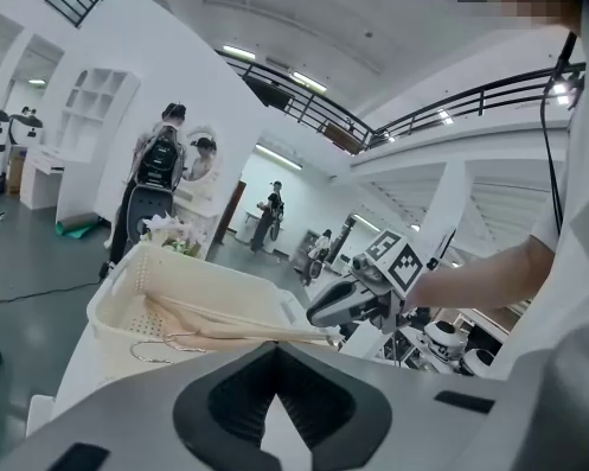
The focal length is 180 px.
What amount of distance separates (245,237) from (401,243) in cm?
416.5

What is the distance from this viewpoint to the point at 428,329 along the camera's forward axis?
1.188m

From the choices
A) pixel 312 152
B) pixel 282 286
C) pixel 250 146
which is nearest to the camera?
pixel 250 146

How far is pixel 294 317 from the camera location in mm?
381

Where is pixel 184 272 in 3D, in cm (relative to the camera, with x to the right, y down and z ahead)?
(-26.4, 8.5, 37.5)

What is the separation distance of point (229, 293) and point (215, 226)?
1728mm

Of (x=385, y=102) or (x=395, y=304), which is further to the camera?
(x=385, y=102)

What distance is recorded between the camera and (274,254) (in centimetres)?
459.9

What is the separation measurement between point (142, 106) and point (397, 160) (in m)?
3.352

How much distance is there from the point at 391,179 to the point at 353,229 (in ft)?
6.942

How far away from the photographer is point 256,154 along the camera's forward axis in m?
4.168

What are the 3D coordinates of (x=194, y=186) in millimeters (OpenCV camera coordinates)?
(-1081, -560, 1778)

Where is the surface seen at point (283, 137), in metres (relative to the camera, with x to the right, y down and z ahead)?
(-0.175, -1.933, 3.322)

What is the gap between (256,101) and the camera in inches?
72.66

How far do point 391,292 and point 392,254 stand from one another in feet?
0.177

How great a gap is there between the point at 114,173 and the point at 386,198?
492.4 centimetres

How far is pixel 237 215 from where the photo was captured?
4.252 m

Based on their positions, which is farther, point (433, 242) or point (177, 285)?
point (433, 242)

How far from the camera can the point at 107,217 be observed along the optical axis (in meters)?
1.473

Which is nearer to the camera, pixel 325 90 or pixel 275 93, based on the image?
pixel 275 93

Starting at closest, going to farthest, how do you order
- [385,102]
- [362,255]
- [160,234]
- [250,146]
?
[362,255] → [160,234] → [250,146] → [385,102]

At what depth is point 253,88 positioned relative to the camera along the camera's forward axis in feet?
10.633

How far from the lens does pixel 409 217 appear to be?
4148 mm
